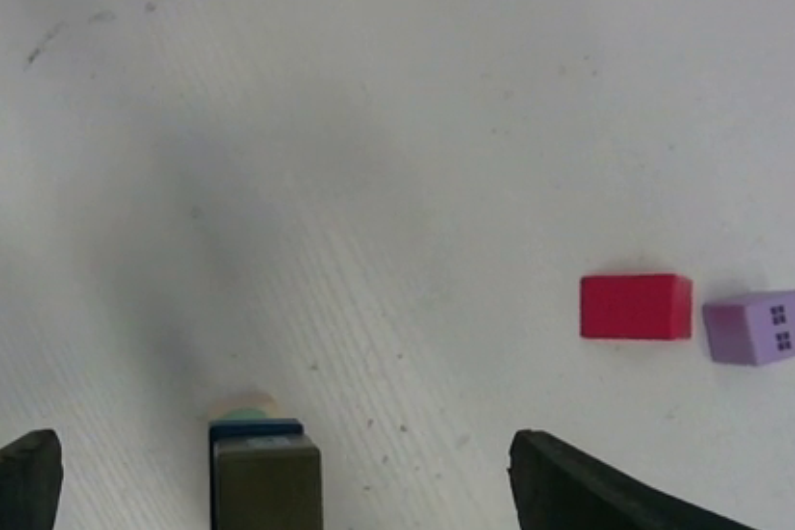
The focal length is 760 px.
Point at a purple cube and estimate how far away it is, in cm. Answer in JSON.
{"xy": [757, 330], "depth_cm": 34.0}
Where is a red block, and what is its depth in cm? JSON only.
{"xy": [620, 305], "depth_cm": 34.7}
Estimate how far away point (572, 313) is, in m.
0.36
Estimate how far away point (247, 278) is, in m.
0.34
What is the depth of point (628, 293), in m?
0.34
